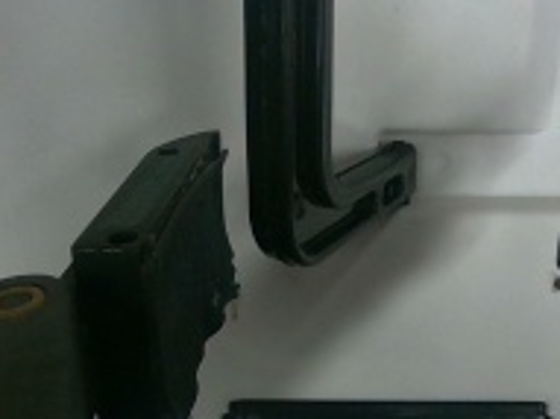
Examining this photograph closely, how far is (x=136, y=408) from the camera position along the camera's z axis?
0.075 meters

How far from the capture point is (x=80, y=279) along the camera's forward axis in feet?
0.235

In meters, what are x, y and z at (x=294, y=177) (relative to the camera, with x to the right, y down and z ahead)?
(0.002, -0.004, 0.087)

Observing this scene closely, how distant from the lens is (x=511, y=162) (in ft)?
0.411

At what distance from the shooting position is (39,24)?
12.0 cm

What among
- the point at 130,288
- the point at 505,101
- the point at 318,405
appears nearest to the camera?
the point at 130,288

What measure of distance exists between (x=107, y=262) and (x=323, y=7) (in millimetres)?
41

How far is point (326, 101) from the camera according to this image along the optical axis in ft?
0.285

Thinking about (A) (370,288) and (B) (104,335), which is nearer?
(B) (104,335)

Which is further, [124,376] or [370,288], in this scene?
[370,288]

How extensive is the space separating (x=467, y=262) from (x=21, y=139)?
0.093m

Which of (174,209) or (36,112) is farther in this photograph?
(36,112)

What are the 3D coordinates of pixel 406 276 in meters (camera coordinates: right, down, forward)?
(0.027, 0.014, 0.134)

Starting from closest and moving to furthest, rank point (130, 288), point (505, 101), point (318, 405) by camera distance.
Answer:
point (130, 288) < point (505, 101) < point (318, 405)

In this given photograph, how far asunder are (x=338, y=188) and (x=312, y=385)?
0.062 m

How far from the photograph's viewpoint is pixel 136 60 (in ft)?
0.397

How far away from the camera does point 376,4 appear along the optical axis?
116 mm

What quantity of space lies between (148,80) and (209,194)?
4.3cm

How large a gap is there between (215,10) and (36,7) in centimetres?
3.3

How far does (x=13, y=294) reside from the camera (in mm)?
73

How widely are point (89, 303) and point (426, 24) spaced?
80mm

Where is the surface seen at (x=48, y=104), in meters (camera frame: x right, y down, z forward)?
(-0.044, -0.020, 0.125)

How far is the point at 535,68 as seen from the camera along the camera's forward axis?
0.119 meters
